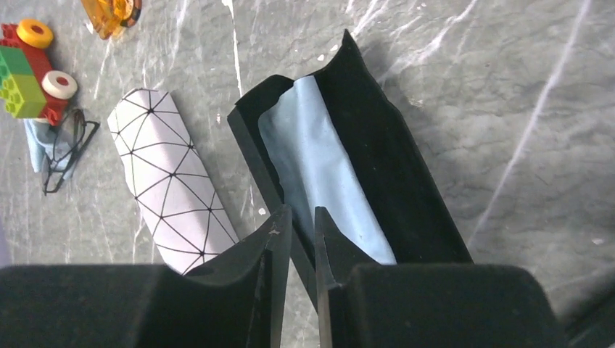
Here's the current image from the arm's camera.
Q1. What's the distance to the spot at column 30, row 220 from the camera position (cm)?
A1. 44.2 centimetres

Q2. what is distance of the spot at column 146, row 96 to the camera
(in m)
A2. 0.247 metres

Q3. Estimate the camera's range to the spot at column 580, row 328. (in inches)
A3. 5.7 inches

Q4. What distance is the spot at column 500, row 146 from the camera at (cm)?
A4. 16.6 centimetres

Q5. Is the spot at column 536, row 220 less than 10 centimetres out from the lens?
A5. No

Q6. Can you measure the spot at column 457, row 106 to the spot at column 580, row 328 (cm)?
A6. 12.1 centimetres

